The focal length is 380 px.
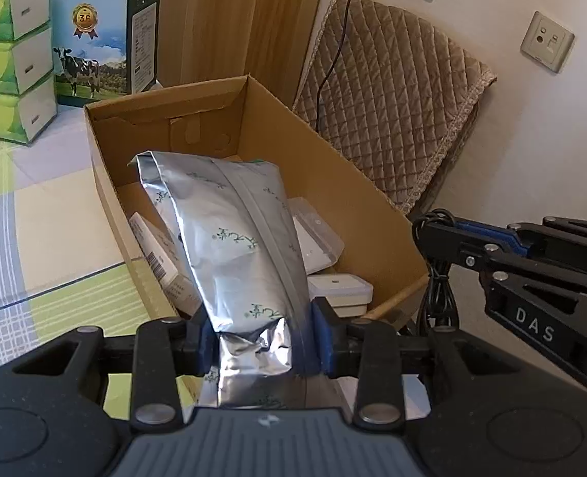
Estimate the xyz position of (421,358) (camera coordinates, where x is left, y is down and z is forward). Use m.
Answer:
(-0.034, 0.032, 0.095)

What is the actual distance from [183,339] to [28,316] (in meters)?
0.33

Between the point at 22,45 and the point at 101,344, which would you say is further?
the point at 22,45

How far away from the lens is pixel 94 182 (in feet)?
1.49

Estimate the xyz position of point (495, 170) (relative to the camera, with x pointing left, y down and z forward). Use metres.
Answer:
(-0.416, -0.132, 0.701)

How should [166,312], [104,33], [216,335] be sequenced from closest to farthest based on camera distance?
[216,335], [166,312], [104,33]

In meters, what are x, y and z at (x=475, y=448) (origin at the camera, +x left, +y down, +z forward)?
(-0.030, 0.035, 0.051)

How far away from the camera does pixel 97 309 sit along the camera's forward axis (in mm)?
347

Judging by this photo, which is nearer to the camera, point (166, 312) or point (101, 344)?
point (101, 344)

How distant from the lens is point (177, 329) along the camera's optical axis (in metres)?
0.10

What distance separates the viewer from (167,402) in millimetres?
64

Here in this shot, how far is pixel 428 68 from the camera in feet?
2.17

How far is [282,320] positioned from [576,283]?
122 millimetres

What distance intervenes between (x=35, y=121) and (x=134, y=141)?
211mm

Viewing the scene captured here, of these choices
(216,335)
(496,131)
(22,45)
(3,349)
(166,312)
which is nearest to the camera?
(216,335)

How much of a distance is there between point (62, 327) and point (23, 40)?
0.38 meters

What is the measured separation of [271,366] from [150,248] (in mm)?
229

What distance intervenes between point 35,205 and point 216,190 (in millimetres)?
402

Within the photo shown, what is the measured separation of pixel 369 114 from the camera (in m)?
0.80

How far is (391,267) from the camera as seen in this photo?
0.36 metres

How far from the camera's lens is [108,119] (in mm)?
376

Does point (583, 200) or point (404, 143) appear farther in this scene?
point (404, 143)

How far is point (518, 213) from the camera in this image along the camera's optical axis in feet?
2.28
